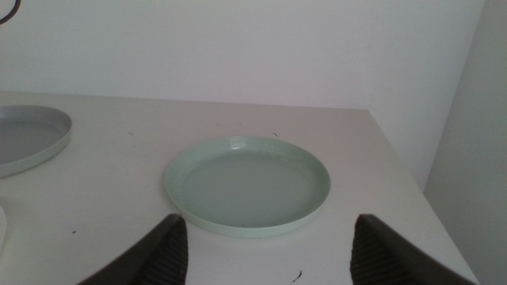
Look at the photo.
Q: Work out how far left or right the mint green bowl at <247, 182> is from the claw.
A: left 15 mm
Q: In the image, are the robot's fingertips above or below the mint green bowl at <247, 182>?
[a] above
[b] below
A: [b]
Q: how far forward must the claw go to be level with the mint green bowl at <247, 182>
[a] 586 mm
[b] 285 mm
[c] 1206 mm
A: [b]
